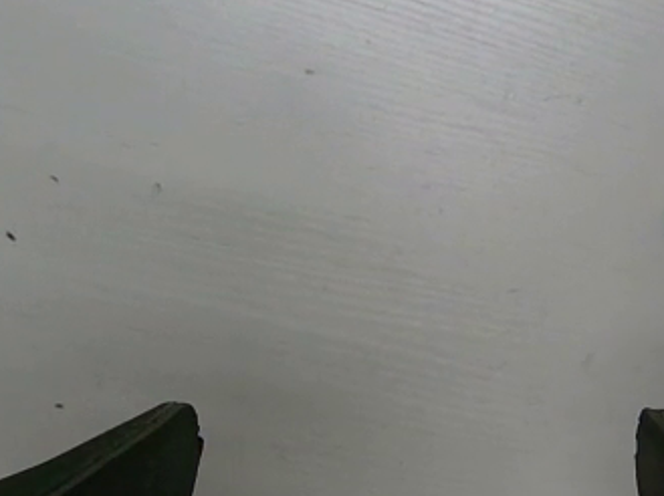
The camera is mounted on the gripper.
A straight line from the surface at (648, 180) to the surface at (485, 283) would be 0.085 m long.
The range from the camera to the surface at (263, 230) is 0.331 m.
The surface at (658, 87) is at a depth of 0.330 m.
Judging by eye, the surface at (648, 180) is 0.336 m from the camera.
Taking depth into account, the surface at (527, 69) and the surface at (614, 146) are 0.050 m apart.
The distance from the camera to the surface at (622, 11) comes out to 0.324 m.
